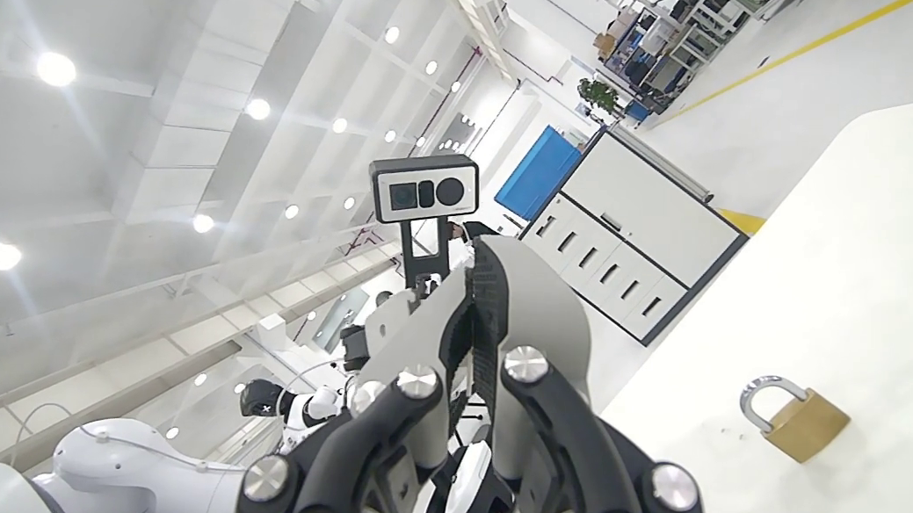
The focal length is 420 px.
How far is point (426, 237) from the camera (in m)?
0.294
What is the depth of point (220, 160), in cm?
397.8
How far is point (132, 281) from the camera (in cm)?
381.7
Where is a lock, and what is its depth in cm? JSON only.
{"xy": [797, 422], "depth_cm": 26.0}
